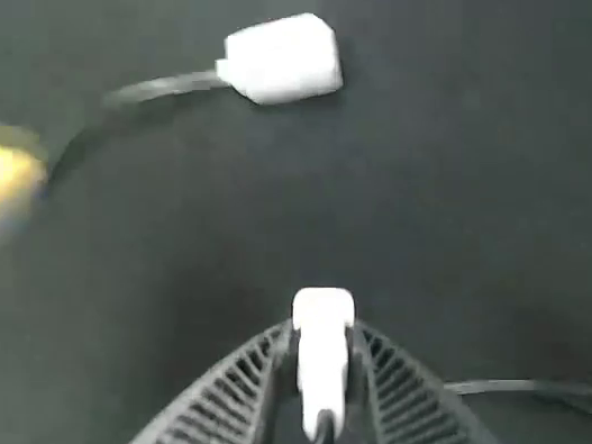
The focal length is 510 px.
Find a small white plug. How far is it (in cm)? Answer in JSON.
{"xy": [322, 354], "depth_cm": 12.2}
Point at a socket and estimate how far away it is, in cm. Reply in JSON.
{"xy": [281, 57], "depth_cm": 25.7}
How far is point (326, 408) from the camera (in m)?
0.118
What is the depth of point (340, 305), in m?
0.133
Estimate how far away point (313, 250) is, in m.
0.251
